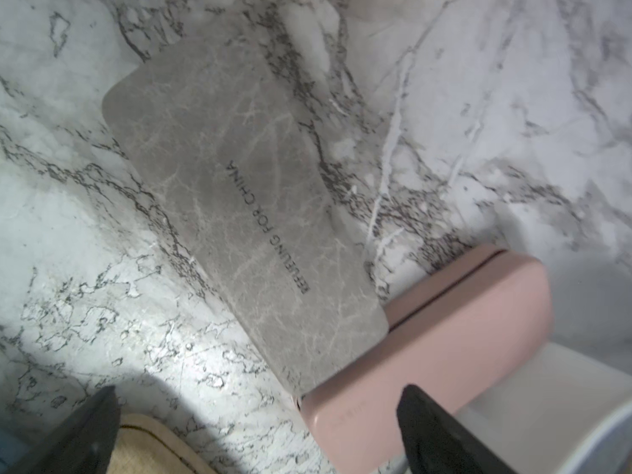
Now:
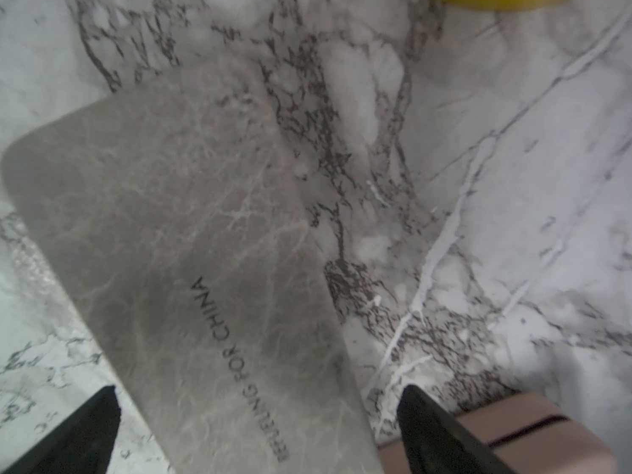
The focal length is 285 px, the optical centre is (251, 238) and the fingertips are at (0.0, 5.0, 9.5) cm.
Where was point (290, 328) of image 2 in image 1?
[293, 188]
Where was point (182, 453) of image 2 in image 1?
[237, 294]
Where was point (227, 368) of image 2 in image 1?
[257, 224]
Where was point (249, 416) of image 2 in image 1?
[277, 260]
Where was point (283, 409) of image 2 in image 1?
[299, 251]
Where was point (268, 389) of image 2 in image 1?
[286, 237]
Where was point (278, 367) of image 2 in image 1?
[290, 219]
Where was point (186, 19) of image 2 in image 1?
[188, 7]
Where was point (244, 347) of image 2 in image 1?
[266, 207]
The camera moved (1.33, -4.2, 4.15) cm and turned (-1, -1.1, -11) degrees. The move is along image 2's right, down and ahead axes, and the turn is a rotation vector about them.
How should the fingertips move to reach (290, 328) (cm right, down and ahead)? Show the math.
Match in image 1: (293, 188)
Lens distortion: small, but non-square pixels can throw off triangulation
Depth by eye ≈ 8.2 cm
Right of the camera ≈ 1.1 cm
Down from the camera ≈ 2.4 cm
Offset = (right, down, depth) - fingertips = (1.1, 2.4, 8.2) - (0.0, 5.0, 9.5) = (1.1, -2.6, -1.3) cm
Would the fingertips close on that exact spot? no
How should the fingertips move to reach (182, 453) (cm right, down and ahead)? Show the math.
Match in image 1: (237, 294)
Lens distortion: small
Without the rotation = (237, 294) rotated by (1, 1.1, 11) degrees = (233, 286)
Parallax in y = 286 - 453 = -167 px
Pixels from centre = 286 - 238 = 48 px
Depth = (focal length * move down - pixels from centre * move ahead) / parallax = (285 * (-4.2) - 48 * 4.15) / (-167) = (-1197 - 199.2) / (-167) = -1396.2 / (-167) = 8.4 cm
Right of the camera ≈ -2.0 cm
Down from the camera ≈ 5.9 cm
Offset = (right, down, depth) - fingertips = (-2.0, 5.9, 8.4) - (0.0, 5.0, 9.5) = (-2.0, 0.9, -1.1) cm
Would the fingertips close on that exact spot? maybe
